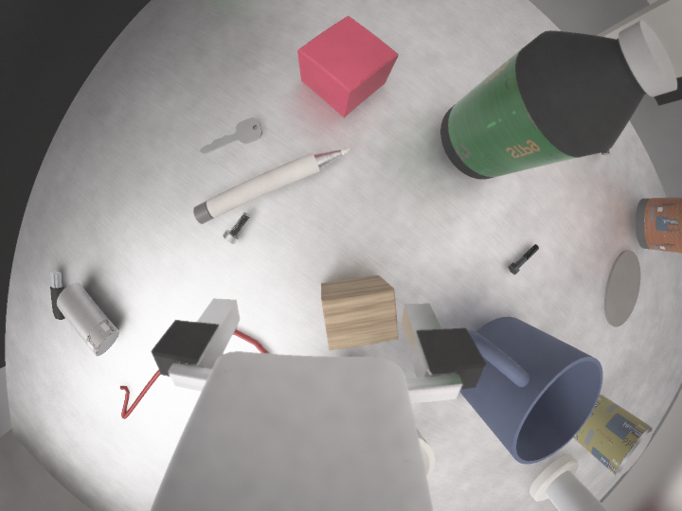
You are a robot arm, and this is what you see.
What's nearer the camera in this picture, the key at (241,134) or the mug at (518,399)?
The mug.

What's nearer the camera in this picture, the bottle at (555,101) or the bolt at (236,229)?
The bottle.

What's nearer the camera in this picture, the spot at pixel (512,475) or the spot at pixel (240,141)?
The spot at pixel (240,141).

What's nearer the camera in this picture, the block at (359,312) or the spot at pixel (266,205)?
The block at (359,312).

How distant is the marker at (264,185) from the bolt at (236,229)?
4 cm.

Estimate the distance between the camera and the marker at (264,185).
18 cm.

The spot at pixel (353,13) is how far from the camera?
18 cm.

